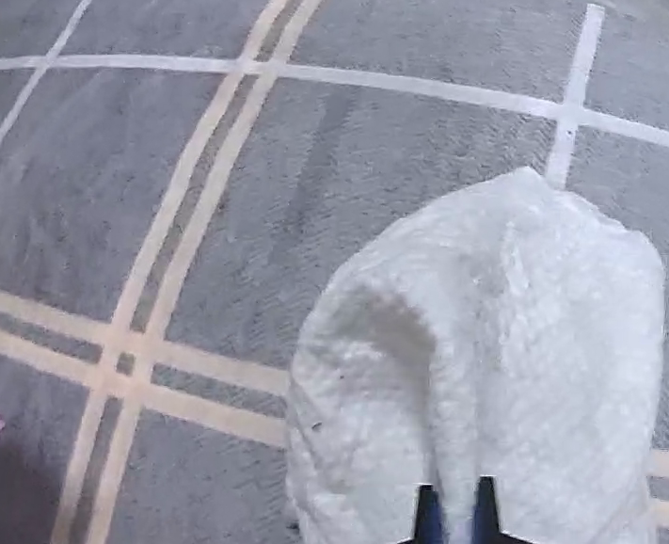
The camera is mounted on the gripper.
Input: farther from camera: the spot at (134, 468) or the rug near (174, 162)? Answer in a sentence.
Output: My answer is the rug near (174, 162).
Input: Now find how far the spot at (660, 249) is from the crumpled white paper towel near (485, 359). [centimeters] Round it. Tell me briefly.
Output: Around 8cm.
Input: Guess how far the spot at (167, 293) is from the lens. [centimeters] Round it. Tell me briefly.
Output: 19cm, roughly.
